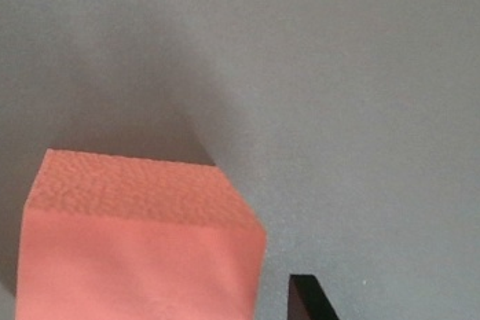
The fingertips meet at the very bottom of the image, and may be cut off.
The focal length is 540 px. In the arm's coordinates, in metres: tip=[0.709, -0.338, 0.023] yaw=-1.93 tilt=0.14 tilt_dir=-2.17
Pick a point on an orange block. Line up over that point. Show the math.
Orange block: at (138, 305)
Spot straight below the gripper: (137, 305)
Offset right in the picture ≈ -0.002 m
Offset up in the picture ≈ 0.017 m
Picture right, in the arm's axes = (cos(yaw), sin(yaw)) = (cos(-1.93), sin(-1.93)) = (-0.352, -0.936)
Picture up, in the arm's axes = (-sin(yaw), cos(yaw)) = (0.936, -0.352)
Move = offset right × picture right + offset up × picture up = -0.002 × (-0.352, -0.936) + 0.017 × (0.936, -0.352) = (0.017, -0.004) m
Target = tip + move = (0.709, -0.338) + (0.017, -0.004) = (0.726, -0.342) m
Distance to move = √(0.017² + (-0.004)²) = 0.017 m
Lined up before moving (within 0.02 m)? 0.017 < 0.02, so yes
